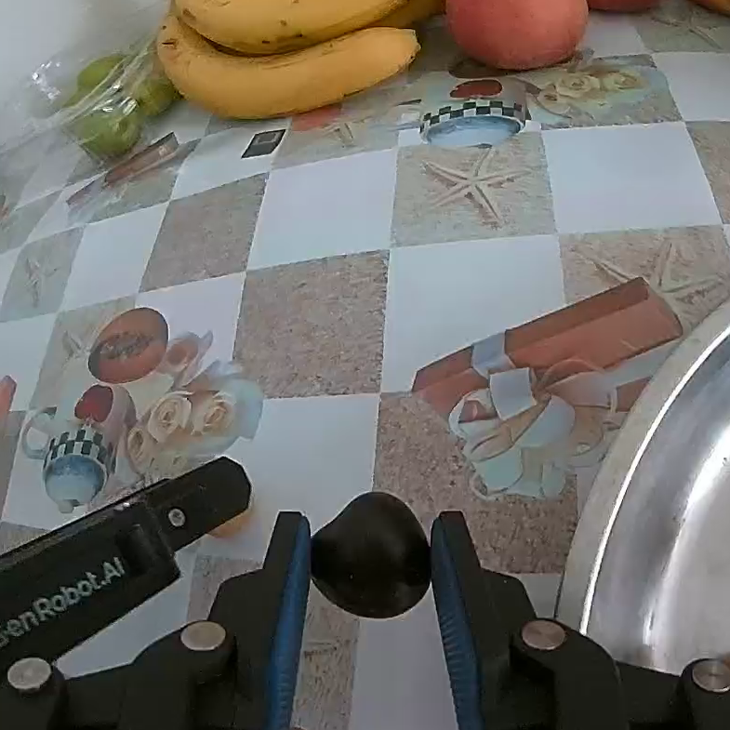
Is the dark fruit at column 368, row 567 less broad than 6 cm?
=> yes
Horizontal direction for moving the tray at column 673, row 432 to the dark fruit at column 368, row 567? (left/right)
=> left
From what you can see on screen, is the tray at column 673, row 432 up or down from the dark fruit at column 368, row 567?
=> up
